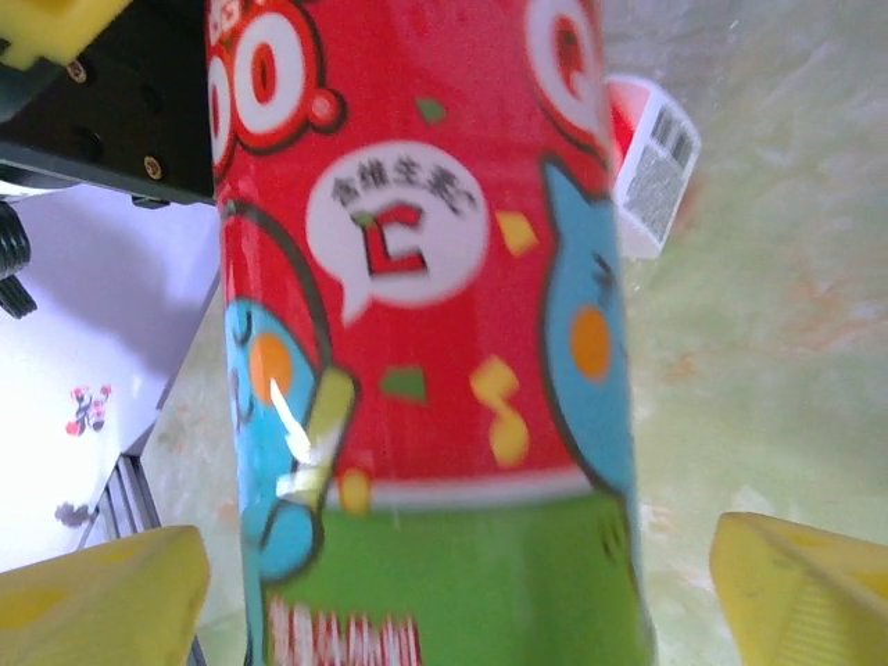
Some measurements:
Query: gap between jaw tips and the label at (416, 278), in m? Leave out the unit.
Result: 0.051
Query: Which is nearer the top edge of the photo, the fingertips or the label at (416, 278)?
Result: the label at (416, 278)
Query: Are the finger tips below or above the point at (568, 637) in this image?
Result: above
